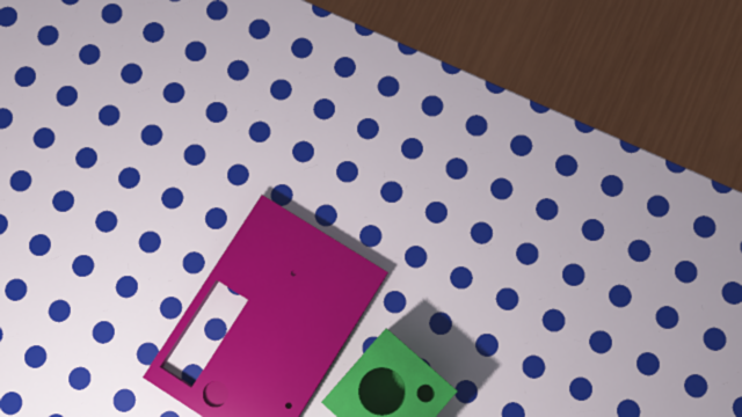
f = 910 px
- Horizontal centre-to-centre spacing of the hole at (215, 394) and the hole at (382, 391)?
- 16.1 cm
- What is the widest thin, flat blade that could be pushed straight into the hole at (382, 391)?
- 4.4 cm
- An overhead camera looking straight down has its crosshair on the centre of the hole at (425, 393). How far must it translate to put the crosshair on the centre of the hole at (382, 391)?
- 4.0 cm
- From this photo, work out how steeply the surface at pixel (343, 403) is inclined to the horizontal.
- 0°
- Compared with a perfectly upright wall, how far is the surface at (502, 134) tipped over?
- 90°
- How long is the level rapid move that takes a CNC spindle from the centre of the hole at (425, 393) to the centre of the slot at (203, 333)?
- 22.2 cm
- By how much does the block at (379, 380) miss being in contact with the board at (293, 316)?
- 1.3 cm
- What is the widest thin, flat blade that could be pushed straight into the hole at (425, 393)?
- 1.7 cm
